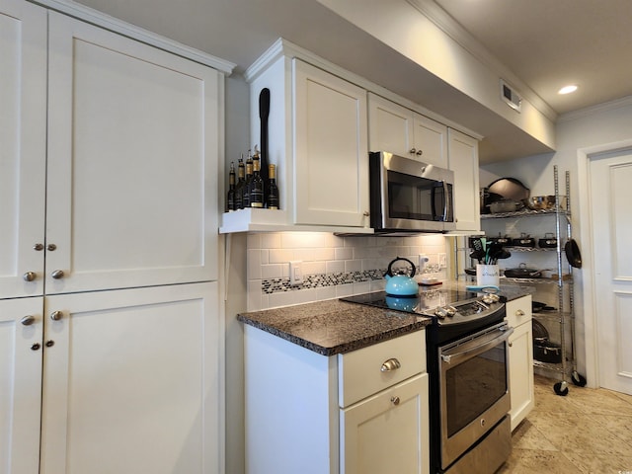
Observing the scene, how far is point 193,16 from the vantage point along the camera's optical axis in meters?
1.21

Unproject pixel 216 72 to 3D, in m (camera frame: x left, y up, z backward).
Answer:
(0.47, 0.78, -1.49)

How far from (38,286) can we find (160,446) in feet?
2.55

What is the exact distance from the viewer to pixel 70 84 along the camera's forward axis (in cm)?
113

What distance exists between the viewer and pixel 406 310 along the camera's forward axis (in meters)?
1.54

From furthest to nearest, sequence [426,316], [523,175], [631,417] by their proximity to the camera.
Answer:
[523,175], [631,417], [426,316]

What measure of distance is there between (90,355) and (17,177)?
0.65 m

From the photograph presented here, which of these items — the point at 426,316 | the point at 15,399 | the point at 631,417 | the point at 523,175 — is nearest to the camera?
the point at 15,399

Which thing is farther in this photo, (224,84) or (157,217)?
(224,84)

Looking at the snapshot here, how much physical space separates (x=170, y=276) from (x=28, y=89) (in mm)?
791

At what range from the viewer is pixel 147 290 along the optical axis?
127 centimetres

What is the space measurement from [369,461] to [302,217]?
0.97 meters

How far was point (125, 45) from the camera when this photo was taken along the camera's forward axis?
1.25 metres

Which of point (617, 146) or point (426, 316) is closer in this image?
point (426, 316)

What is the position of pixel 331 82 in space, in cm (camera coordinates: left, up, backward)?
(-7, 75, -154)

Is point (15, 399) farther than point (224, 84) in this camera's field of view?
No

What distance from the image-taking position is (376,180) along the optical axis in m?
1.70

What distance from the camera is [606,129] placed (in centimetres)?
278

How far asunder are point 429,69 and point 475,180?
122 cm

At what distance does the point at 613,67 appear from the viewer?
2.17m

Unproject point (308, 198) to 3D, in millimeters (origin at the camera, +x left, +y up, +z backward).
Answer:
(34, 174, -1447)

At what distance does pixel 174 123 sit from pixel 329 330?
109 centimetres

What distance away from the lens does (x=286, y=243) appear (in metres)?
1.70
